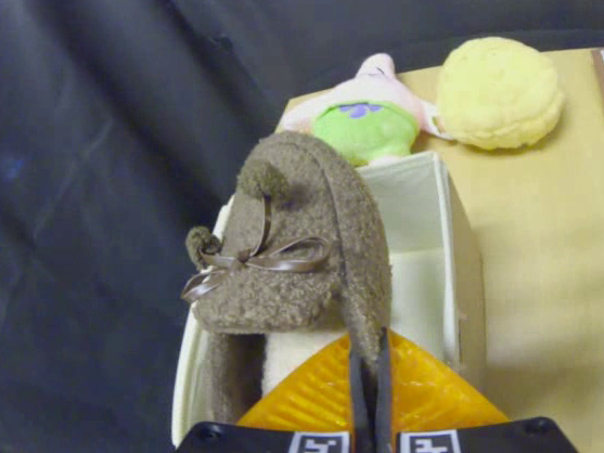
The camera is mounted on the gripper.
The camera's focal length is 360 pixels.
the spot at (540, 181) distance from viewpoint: 13.2 inches
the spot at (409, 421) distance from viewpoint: 3.2 inches
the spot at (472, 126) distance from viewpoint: 13.7 inches
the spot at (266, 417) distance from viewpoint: 3.5 inches
